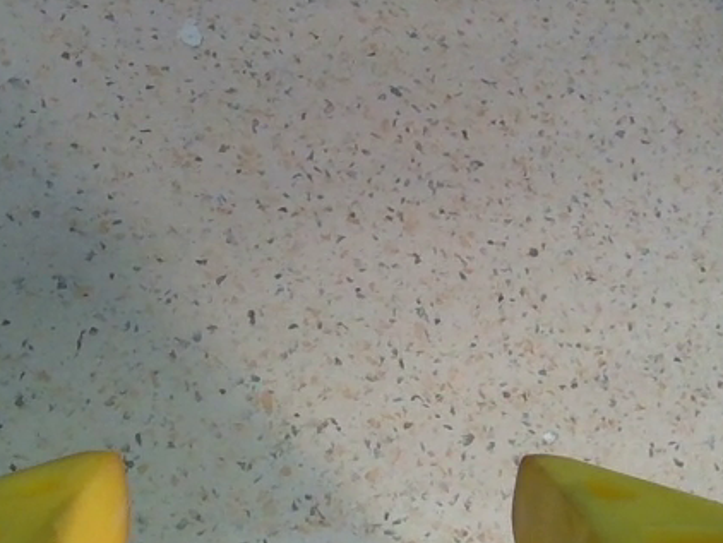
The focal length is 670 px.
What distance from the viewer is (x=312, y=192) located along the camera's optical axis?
0.213 metres

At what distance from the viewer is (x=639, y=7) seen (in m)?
0.295

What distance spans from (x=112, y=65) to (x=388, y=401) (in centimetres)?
13.3

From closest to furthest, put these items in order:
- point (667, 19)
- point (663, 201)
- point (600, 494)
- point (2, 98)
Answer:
point (600, 494), point (2, 98), point (663, 201), point (667, 19)

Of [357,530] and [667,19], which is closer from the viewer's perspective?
[357,530]

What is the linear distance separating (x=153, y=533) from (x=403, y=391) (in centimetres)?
8.2

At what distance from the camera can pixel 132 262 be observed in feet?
0.610

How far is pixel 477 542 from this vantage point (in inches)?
8.04

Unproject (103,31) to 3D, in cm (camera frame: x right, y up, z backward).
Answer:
(-8.1, 7.5, -20.0)

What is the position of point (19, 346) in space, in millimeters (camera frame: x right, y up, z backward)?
(-90, -20, -169)

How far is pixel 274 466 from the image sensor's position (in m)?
0.187

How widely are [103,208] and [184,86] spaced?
4.8 centimetres

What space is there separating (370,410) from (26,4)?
162 millimetres

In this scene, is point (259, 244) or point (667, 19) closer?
point (259, 244)

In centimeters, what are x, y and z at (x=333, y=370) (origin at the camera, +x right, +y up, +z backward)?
(-0.9, -3.0, -20.1)

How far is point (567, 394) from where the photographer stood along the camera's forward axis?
0.754 ft

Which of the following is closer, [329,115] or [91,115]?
[91,115]

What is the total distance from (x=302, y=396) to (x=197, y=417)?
3.1cm

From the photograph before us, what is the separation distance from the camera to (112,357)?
0.178m

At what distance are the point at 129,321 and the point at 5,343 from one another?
3.2cm

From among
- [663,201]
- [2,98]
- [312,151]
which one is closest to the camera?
[2,98]

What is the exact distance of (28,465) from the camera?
164mm

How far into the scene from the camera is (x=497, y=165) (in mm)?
243
